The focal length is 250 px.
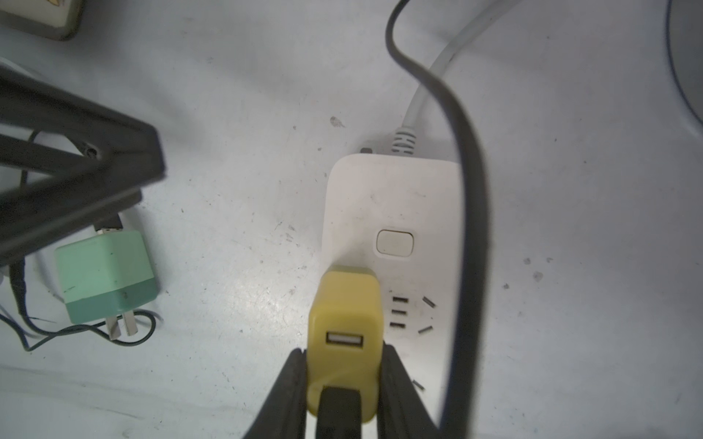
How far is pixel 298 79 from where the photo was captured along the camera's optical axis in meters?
0.15

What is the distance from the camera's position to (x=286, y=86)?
0.488ft

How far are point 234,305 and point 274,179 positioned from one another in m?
0.08

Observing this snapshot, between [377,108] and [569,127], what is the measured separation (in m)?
0.11

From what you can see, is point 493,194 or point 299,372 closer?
point 299,372

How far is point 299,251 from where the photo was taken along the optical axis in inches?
6.02

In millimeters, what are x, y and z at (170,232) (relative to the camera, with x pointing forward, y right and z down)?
(161, -114, 8)

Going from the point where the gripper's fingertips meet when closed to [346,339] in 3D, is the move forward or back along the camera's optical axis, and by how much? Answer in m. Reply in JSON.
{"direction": "back", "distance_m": 0.019}

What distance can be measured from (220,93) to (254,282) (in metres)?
0.11

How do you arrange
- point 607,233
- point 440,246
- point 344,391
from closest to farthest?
point 344,391 → point 440,246 → point 607,233

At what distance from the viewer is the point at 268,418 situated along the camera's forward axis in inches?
2.38

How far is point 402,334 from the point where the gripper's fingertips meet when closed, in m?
0.03

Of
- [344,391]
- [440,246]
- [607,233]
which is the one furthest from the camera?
[607,233]

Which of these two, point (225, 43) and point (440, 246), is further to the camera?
point (225, 43)

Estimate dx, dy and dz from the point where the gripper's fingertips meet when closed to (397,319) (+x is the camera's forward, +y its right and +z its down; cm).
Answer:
(1.9, 2.4, -0.7)

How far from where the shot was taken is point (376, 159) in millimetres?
114

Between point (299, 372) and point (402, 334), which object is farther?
point (402, 334)

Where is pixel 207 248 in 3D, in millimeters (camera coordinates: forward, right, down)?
(159, -89, 17)

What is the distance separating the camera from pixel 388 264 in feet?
0.37

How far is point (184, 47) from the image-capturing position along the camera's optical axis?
15.3cm

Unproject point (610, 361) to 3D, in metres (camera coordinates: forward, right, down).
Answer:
(0.144, 0.155, 0.078)

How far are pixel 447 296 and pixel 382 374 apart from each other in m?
0.05

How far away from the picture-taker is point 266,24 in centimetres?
14.8

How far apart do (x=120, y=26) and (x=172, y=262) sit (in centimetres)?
14.3

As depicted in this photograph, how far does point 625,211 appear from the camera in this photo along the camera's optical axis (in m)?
0.14

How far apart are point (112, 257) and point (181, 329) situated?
0.06m

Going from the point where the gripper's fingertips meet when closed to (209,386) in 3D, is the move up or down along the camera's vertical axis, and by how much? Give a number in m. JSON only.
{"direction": "down", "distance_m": 0.055}
